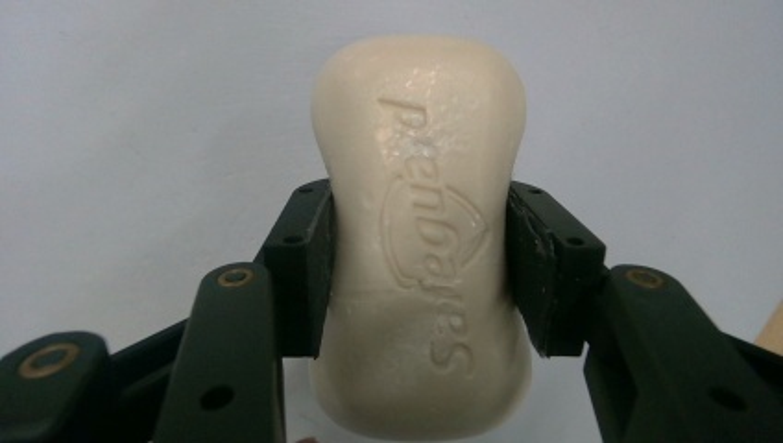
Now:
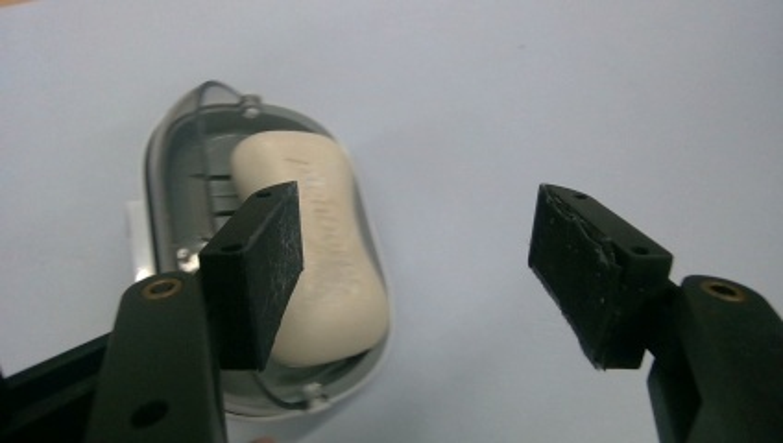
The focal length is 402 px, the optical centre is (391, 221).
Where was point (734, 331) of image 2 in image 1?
on the gripper
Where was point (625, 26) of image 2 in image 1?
out of view
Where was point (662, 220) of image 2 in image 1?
out of view
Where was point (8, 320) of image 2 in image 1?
out of view
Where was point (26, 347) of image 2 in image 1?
out of view
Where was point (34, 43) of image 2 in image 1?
out of view
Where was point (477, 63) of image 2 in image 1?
out of view
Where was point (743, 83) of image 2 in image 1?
out of view
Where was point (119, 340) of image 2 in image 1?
on the gripper
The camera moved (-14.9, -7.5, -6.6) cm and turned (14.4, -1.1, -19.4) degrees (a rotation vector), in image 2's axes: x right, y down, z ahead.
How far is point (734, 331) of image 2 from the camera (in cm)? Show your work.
Match in image 1: it moves with the camera, so can't triangulate
Estimated depth ~ 6.1 cm
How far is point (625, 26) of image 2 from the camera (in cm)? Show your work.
Match in image 1: out of view, so can't triangulate
Estimated depth ~ 29.5 cm
